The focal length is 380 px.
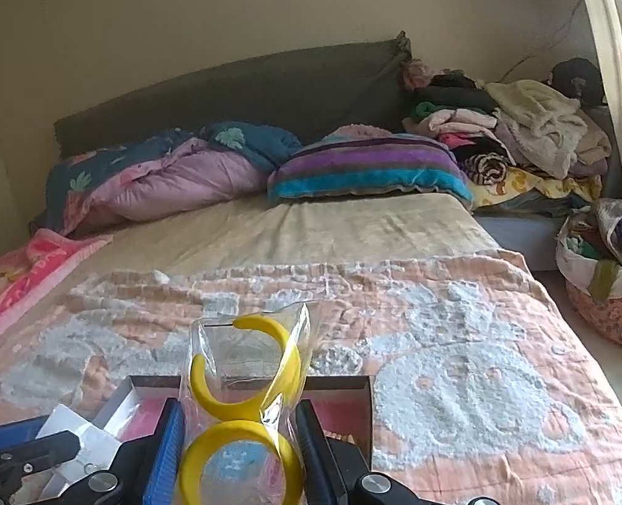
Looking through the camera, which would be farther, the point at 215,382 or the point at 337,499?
the point at 215,382

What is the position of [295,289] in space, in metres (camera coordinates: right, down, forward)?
(-0.027, 0.065, 0.666)

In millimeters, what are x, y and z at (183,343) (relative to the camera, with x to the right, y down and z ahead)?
(-192, 137, 542)

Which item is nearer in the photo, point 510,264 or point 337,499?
point 337,499

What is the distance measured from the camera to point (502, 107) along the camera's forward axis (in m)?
1.48

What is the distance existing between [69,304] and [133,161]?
730 millimetres

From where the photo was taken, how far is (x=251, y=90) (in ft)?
6.21

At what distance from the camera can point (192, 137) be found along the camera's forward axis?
55.10 inches

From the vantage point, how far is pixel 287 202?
121.1cm

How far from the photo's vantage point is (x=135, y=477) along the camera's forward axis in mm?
70

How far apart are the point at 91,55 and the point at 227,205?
66.43 inches

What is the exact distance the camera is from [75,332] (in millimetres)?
610

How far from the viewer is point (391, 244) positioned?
808 mm

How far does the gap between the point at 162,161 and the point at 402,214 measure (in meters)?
0.89

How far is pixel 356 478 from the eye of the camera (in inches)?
3.11

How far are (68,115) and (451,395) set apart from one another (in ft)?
8.76

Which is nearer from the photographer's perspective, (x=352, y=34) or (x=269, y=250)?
(x=269, y=250)

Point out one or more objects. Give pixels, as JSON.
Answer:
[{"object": "tray", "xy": [366, 406]}]
